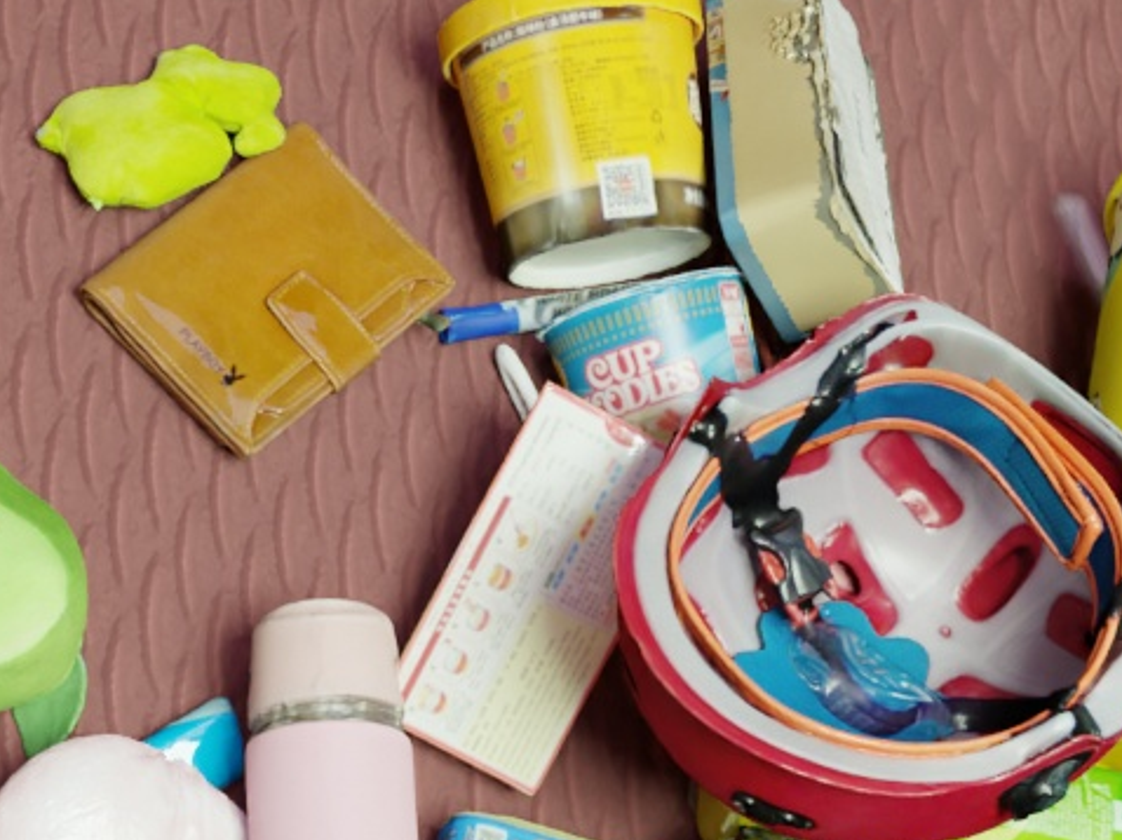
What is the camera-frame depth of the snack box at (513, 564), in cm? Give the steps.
Opposite edges: (630, 423), (453, 758)
Real size across the line of sight ≈ 15.8 cm
Apparent size = sqrt((630 - 453)^2 + (758 - 423)^2) = 379 px
Focal length ≈ 2150 px
Distance from the camera = focal length * real size / apparent size = 2150 * 15.8 / 379 = 89.6 cm
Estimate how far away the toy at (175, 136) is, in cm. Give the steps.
Opposite edges: (67, 174), (277, 77)
Real size across the line of sight ≈ 10.1 cm
Apparent size = sqrt((277 - 67)^2 + (174 - 77)^2) = 231 px
Distance from the camera = focal length * real size / apparent size = 2150 * 10.1 / 231 = 94.0 cm
